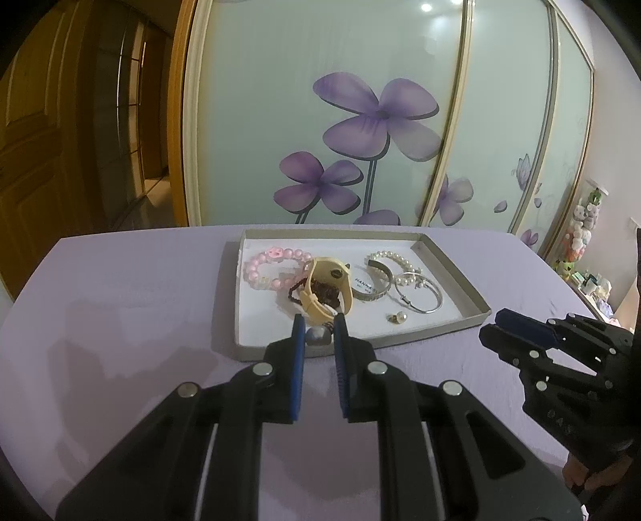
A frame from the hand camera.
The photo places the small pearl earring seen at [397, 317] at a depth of 255 mm.
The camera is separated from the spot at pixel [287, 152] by 640 mm.
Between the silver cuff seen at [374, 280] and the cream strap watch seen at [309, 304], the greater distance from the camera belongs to the silver cuff.
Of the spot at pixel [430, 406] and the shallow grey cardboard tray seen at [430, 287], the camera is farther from the shallow grey cardboard tray seen at [430, 287].
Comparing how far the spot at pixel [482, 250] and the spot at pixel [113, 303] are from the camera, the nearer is the spot at pixel [113, 303].
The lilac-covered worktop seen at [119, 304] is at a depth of 213 mm.
